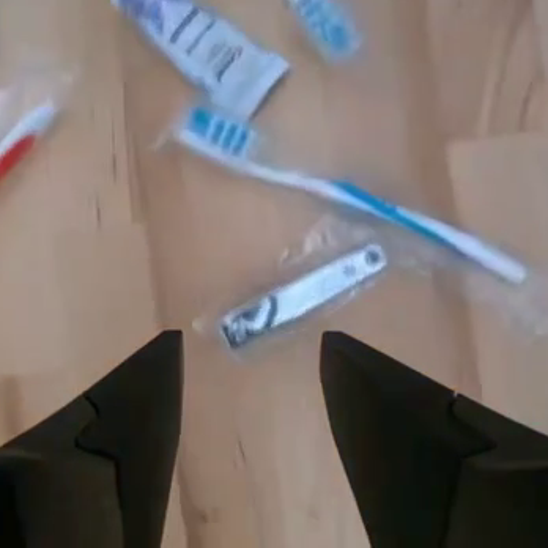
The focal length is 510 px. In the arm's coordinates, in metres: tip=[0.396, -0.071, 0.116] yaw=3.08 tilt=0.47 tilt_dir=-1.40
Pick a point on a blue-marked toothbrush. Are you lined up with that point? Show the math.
Blue-marked toothbrush: pixel (221, 137)
Spot straight below the gripper: (263, 339)
Error right in the picture ≈ -0.016 m
Error up in the picture ≈ 0.088 m
Picture right, in the arm's axes = (cos(yaw), sin(yaw)) = (cos(3.08), sin(3.08)) = (-0.998, 0.062)
Picture up, in the arm's axes = (-sin(yaw), cos(yaw)) = (-0.062, -0.998)
Move = error right × picture right + error up × picture up = -0.016 × (-0.998, 0.062) + 0.088 × (-0.062, -0.998) = (0.011, -0.089) m
New position = tip + move = (0.396, -0.071) + (0.011, -0.089) = (0.407, -0.160) m
Length of the move = √(0.011² + (-0.089)²) = 0.090 m
Lined up (within 0.02 m)? 0.090 ≥ 0.02, so no
